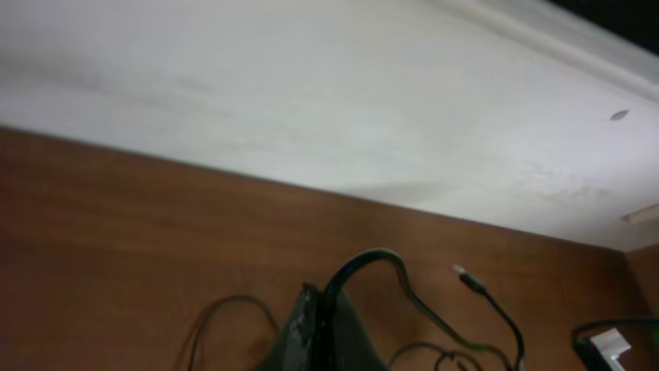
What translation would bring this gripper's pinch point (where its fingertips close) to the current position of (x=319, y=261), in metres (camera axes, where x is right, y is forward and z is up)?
(-0.016, 0.445, -0.088)

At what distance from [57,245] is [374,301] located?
446 mm

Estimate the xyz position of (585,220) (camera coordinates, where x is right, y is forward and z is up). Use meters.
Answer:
(0.548, 0.711, -0.073)

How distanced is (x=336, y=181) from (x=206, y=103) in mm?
252

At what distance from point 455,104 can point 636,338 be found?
2.456ft

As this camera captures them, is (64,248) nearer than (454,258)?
Yes

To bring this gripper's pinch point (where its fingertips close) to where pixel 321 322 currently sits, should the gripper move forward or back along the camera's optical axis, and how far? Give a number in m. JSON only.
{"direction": "back", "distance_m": 0.023}

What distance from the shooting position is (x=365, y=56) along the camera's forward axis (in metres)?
0.367

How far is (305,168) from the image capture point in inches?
21.72

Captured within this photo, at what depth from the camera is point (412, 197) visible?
2.072 ft

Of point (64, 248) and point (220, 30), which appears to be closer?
point (220, 30)

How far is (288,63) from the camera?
375 mm

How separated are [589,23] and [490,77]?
0.121 meters

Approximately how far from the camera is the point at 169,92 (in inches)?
16.22

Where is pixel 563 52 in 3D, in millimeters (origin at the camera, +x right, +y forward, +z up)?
(256, 363, 147)

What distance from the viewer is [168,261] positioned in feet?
1.490

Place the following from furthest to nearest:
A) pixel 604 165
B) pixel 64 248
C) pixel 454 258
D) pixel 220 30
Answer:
pixel 454 258 → pixel 604 165 → pixel 64 248 → pixel 220 30

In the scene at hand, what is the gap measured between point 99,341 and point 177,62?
334mm

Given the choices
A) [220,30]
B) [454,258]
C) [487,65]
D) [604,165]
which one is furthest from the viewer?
[454,258]

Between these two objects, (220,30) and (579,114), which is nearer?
(220,30)

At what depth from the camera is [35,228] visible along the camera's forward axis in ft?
1.362

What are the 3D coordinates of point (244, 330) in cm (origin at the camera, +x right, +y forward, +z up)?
(-11.5, 44.8, -19.4)

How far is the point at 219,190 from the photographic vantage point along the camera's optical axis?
1.755 feet

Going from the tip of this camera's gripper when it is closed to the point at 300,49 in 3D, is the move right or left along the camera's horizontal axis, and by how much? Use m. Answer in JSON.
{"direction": "left", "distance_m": 0.032}

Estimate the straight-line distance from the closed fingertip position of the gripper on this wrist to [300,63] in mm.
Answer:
330

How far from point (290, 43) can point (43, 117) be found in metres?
0.365

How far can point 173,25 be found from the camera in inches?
13.21
